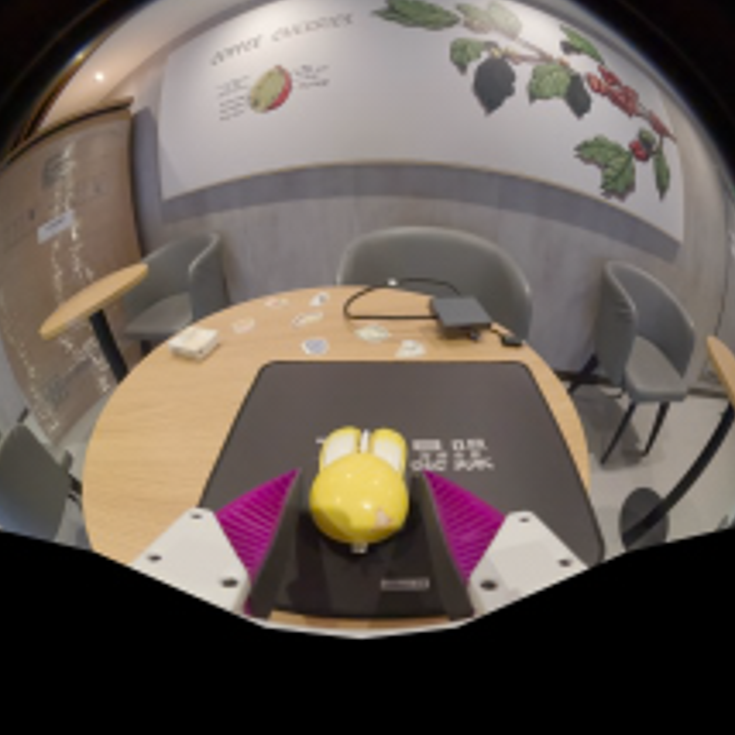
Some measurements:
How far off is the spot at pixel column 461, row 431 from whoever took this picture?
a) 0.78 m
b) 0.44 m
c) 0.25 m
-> c
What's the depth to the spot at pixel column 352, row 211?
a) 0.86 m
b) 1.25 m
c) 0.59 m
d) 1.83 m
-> b
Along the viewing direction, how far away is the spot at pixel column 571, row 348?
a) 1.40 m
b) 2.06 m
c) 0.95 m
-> a
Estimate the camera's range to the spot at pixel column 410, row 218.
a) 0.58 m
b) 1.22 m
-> b
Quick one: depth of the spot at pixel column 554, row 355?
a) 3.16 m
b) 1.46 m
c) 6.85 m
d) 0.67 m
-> b
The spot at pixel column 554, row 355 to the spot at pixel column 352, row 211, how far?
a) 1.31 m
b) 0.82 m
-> a
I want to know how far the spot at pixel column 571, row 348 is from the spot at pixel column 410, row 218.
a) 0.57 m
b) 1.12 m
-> b
